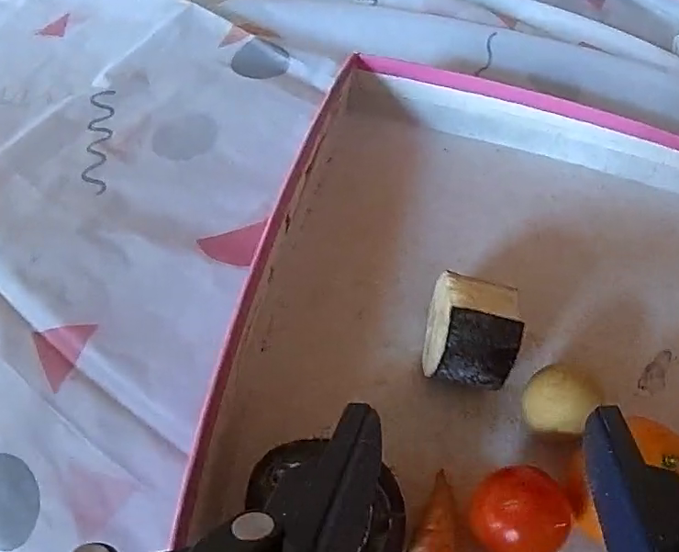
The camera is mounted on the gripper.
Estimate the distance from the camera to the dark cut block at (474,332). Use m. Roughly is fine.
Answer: 0.15 meters
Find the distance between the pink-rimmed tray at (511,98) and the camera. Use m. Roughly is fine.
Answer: 0.23 meters
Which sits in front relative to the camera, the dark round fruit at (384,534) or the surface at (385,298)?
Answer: The dark round fruit at (384,534)
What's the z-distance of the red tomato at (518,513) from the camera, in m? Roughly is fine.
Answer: 0.13 meters
